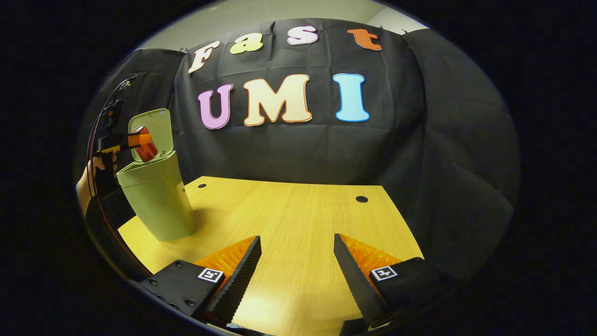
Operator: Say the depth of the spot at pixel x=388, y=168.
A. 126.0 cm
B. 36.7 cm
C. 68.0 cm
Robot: C. 68.0 cm
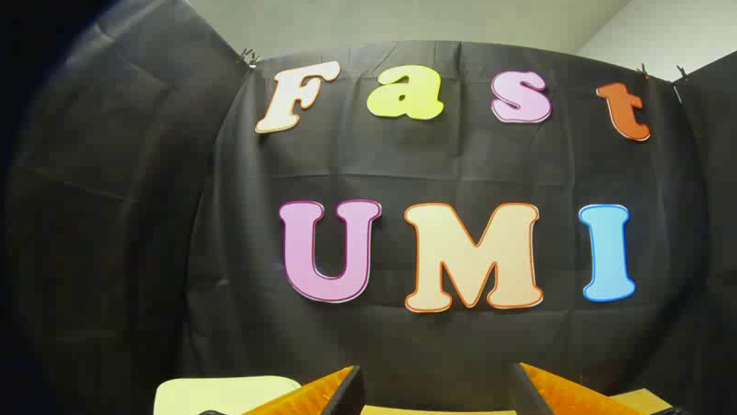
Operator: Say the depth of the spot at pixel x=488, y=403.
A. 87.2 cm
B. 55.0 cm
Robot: B. 55.0 cm
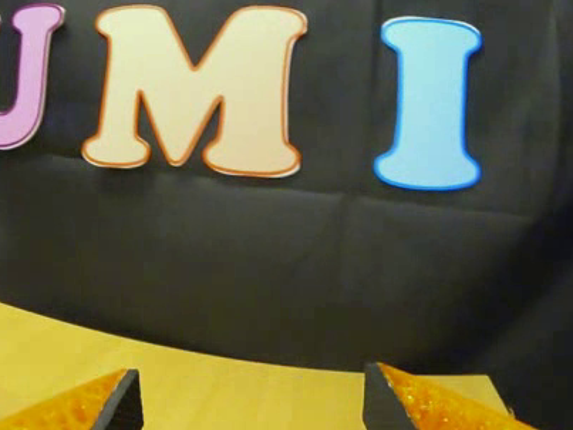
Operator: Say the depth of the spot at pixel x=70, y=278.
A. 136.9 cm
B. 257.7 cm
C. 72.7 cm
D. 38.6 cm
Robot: C. 72.7 cm
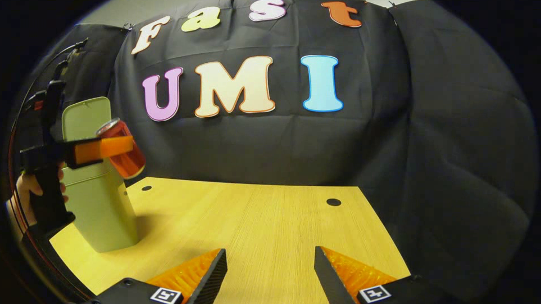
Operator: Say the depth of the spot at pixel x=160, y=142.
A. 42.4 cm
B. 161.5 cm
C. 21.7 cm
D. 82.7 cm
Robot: D. 82.7 cm
